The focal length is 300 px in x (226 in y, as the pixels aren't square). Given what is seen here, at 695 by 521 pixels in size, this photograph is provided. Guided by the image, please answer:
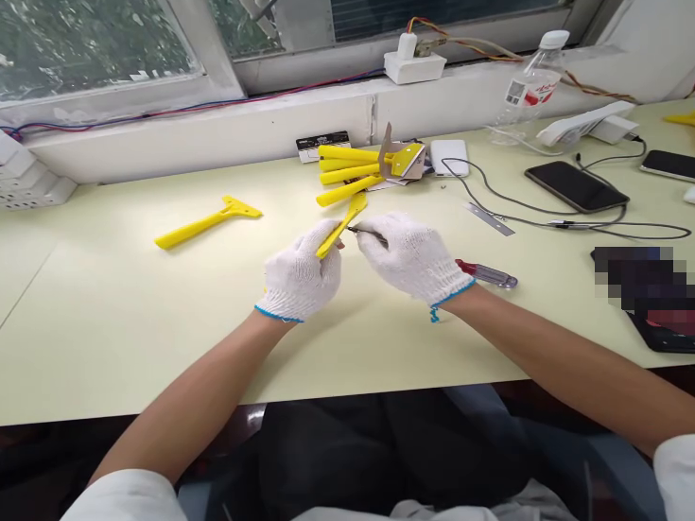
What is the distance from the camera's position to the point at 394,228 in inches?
12.51

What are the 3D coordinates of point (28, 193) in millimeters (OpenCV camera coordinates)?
(-684, -189, 564)

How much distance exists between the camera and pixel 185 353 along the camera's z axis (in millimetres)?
514

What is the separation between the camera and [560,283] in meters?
0.430

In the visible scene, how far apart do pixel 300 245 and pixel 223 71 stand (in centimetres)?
50.7

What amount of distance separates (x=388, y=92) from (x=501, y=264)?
454 mm

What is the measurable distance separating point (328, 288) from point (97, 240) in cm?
51.0

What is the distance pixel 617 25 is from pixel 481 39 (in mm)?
224

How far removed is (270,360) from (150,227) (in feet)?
1.408

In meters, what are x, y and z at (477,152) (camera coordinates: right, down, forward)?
(0.253, -0.286, 0.593)

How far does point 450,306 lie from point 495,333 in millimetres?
53

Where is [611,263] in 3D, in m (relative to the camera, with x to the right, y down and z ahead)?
(0.344, 0.001, 0.432)

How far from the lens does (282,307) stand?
34.3cm

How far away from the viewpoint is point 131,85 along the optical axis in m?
0.500

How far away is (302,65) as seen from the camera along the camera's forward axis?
1.776 feet

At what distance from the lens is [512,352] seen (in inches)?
12.98

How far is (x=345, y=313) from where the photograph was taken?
40.8 cm

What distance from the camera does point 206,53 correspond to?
462 millimetres
